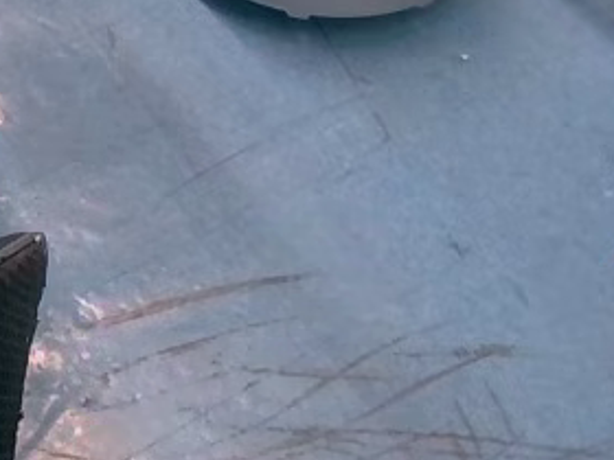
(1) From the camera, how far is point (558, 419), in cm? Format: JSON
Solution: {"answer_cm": 18.1}
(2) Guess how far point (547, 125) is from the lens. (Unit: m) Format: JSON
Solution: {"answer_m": 0.224}
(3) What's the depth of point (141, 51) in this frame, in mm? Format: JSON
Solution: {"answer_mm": 219}
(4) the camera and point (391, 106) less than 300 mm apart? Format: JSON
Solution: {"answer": true}
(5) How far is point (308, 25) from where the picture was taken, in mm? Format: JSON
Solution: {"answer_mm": 231}
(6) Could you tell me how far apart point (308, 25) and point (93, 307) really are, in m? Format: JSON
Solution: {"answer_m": 0.098}
